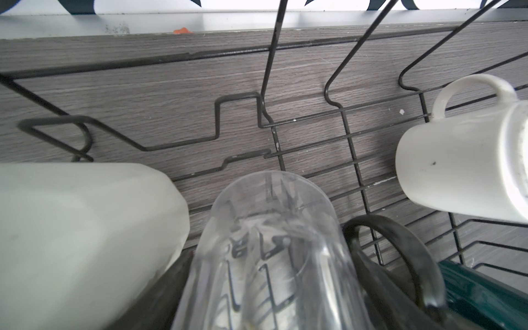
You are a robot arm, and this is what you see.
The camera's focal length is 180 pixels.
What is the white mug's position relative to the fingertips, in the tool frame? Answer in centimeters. right by 14.6 cm, up by 2.7 cm, forward by 6.1 cm
